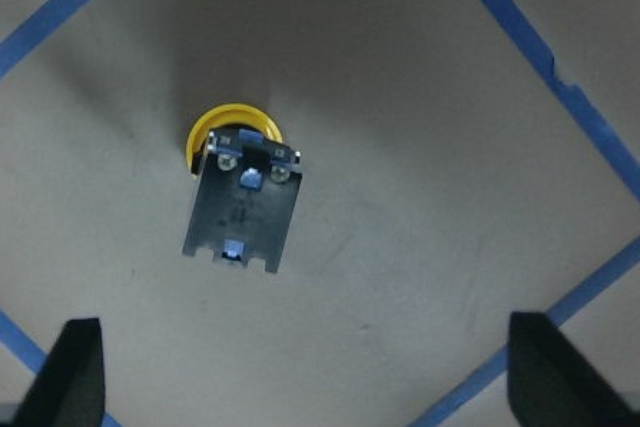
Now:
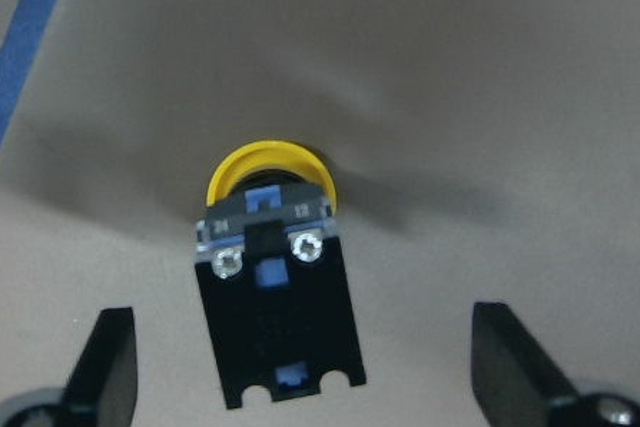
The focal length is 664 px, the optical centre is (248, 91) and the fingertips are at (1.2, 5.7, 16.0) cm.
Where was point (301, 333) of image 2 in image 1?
[252, 224]
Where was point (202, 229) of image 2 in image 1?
[213, 137]
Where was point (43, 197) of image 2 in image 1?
[74, 76]
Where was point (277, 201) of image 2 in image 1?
[260, 142]
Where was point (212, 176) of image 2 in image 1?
[203, 115]
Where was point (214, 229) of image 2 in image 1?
[220, 140]
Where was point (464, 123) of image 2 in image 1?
[387, 156]
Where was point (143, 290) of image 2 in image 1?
[113, 175]
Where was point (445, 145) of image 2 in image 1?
[368, 164]
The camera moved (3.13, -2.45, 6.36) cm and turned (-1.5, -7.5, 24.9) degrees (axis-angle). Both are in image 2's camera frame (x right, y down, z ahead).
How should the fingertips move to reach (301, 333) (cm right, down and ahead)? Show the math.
In image 1: (252, 224)
Lens distortion: small
With the camera's turn undone = (252, 224) rotated by (1.5, 7.5, -24.9) degrees = (389, 175)
Shift in y = 175 − 333 = -158 px
Pixels from centre = 175 − 91 = 84 px
Depth = (focal length × move down − pixels from centre × move ahead) ÷ shift = (664 × (-2.45) − 84 × 6.36) ÷ (-158) = (-1626.8 − 534.24) ÷ (-158) = -2161.04 ÷ (-158) = 13.7 cm
Right of the camera = (x − centre x) × depth ÷ focal length = (301 − 248) × 13.7 ÷ 664 = 1.1 cm
Down from the camera = (y − centre y) × depth ÷ focal length = (333 − 91) × 13.7 ÷ 664 = 5.0 cm
Offset = (right, down, depth) − fingertips = (1.1, 5.0, 13.7) − (1.2, 5.7, 16.0) = (-0.1, -0.7, -2.3) cm
Is that point where the fingertips would close? maybe
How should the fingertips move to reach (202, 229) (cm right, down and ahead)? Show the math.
In image 1: (213, 137)
Lens distortion: small
With the camera's turn undone = (213, 137) rotated by (1.5, 7.5, -24.9) degrees = (316, 112)
Shift in y = 112 − 229 = -117 px
Pixels from centre = 112 − 91 = 21 px
Depth = (focal length × move down − pixels from centre × move ahead) ÷ shift = (664 × (-2.45) − 21 × 6.36) ÷ (-117) = (-1626.8 − 133.56) ÷ (-117) = -1760.36 ÷ (-117) = 15.0 cm
Right of the camera = (x − centre x) × depth ÷ focal length = (202 − 248) × 15.0 ÷ 664 = -1.0 cm
Down from the camera = (y − centre y) × depth ÷ focal length = (229 − 91) × 15.0 ÷ 664 = 3.1 cm
Offset = (right, down, depth) − fingertips = (-1.0, 3.1, 15.0) − (1.2, 5.7, 16.0) = (-2.2, -2.6, -1.0) cm
Is that point where the fingertips would close? no
